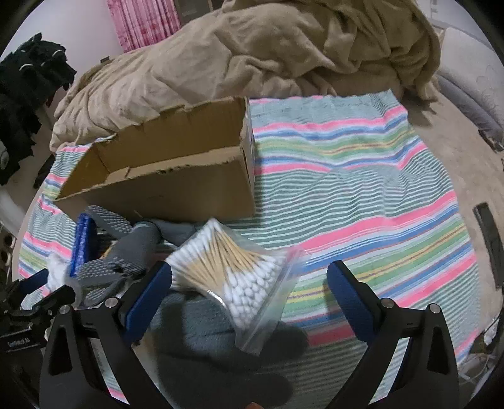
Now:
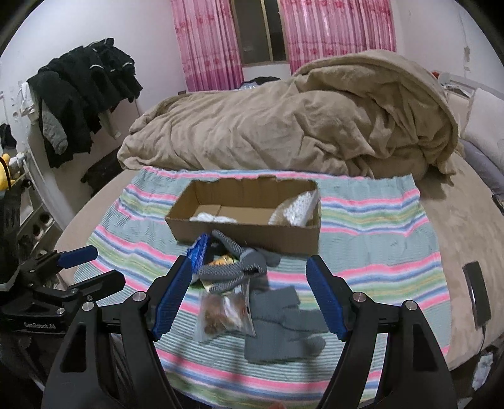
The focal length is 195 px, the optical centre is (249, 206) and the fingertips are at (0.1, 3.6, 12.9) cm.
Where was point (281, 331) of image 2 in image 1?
[209, 373]
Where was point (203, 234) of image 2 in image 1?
[83, 214]
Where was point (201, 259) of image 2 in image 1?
[81, 254]
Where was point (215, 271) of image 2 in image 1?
[91, 273]
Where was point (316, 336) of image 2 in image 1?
[269, 373]
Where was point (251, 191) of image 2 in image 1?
[158, 136]
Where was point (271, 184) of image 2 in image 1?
[179, 117]
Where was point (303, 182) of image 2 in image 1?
[226, 103]
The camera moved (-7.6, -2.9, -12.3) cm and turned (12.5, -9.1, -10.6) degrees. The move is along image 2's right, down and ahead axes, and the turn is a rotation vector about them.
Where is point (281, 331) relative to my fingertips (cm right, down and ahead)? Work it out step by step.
Match in image 1: (209, 373)
Lens distortion: too large to triangulate
Estimated depth ≈ 19.2 cm
Right of the camera ≈ 3.7 cm
Down from the camera ≈ 14.7 cm
From the fingertips = (right, down, depth) − fingertips = (3.7, 14.7, 19.2) − (0.1, 3.6, 12.9) = (3.6, 11.1, 6.3) cm
Would closing now pinch that exact spot? no
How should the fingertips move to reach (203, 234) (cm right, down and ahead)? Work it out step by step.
Match in image 1: (83, 214)
Lens distortion: too large to triangulate
Estimated depth ≈ 29.9 cm
Right of the camera ≈ -7.1 cm
Down from the camera ≈ 4.5 cm
From the fingertips = (right, down, depth) − fingertips = (-7.1, 4.5, 29.9) − (0.1, 3.6, 12.9) = (-7.2, 0.9, 17.0) cm
Would closing now pinch that exact spot? no
